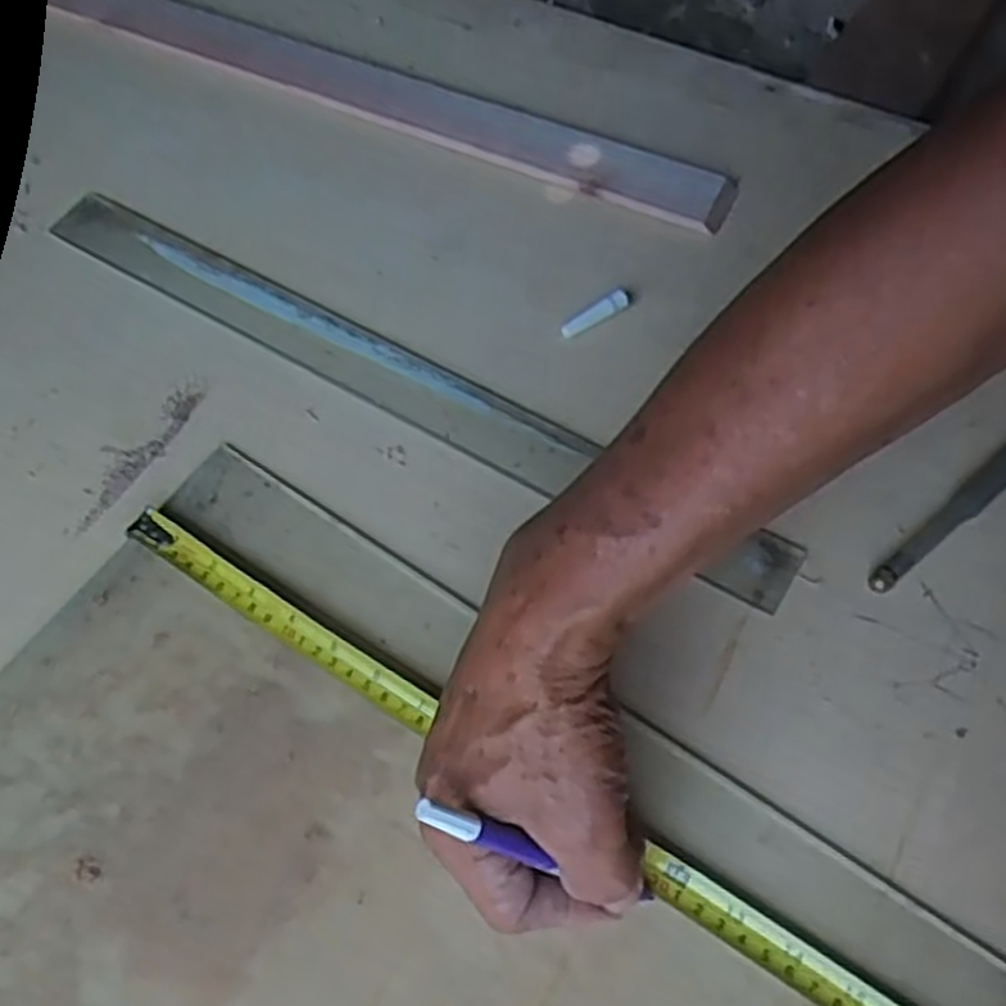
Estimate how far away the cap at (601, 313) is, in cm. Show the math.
Endpoints: (561, 335), (632, 292)
Real size ≈ 4.5 cm
Size in pixels = √((632 − 561)² + (335 − 292)²) = 83 px
Focal length ≈ 970 px
Depth = focal length × real size ÷ size in pixels = 970 × 4.5 ÷ 83 = 52.6 cm
